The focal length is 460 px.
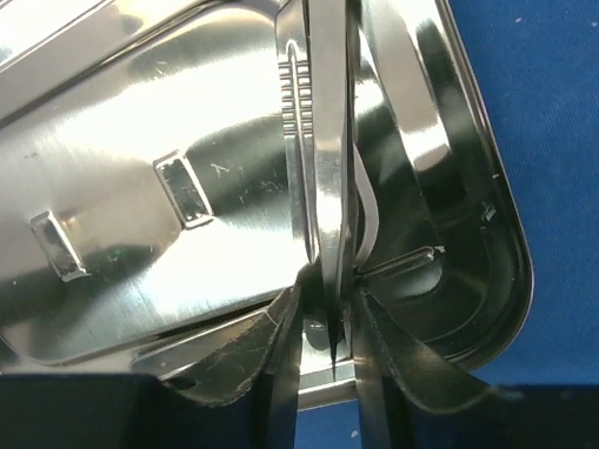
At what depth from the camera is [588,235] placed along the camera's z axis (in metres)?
0.121

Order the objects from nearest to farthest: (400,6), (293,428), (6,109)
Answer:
(400,6) → (293,428) → (6,109)

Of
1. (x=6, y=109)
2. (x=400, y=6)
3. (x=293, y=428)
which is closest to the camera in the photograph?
(x=400, y=6)

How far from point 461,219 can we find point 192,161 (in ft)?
0.274

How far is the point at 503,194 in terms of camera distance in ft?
0.401

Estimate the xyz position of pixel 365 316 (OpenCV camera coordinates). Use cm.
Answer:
(1.7, 2.4, 11.8)

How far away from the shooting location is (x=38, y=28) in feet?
0.482

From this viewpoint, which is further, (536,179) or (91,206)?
(91,206)

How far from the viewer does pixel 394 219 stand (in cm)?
13.5

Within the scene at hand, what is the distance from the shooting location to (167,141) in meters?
0.148

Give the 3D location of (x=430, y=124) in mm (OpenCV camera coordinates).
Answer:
(35, -27, 123)

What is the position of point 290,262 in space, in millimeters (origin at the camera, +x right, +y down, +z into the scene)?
(-3, 12, 150)

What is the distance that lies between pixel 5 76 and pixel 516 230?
0.165 m

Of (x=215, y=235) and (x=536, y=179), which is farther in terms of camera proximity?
(x=215, y=235)

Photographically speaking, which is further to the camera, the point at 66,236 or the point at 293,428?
the point at 66,236

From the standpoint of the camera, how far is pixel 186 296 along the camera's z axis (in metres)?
0.165

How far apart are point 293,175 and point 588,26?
84mm

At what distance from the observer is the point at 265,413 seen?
8.1 centimetres

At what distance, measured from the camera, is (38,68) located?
0.152 m

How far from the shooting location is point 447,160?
0.125 meters

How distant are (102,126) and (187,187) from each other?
1.31 inches

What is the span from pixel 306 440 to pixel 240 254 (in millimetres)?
77

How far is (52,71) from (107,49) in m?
0.022
